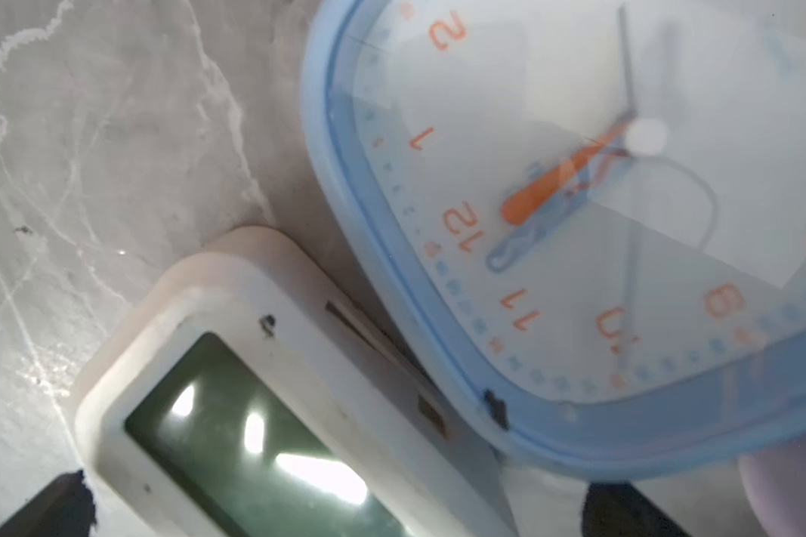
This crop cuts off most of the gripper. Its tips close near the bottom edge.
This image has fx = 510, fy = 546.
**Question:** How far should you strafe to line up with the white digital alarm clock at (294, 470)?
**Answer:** 0.9 centimetres to the left

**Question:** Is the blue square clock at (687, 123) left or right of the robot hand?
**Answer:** right

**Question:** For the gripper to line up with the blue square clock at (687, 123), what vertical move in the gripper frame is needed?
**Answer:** 6.5 centimetres up

